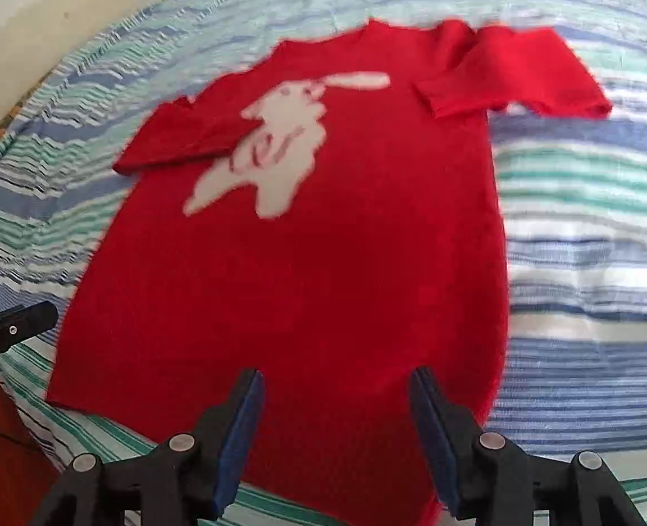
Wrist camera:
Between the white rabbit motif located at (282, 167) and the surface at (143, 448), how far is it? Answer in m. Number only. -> 0.224
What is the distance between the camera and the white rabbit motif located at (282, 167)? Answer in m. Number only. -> 0.269
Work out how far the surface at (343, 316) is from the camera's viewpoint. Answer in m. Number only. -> 0.175
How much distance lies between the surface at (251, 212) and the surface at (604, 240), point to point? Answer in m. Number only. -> 0.234
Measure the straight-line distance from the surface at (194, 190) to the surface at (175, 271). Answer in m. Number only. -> 0.094
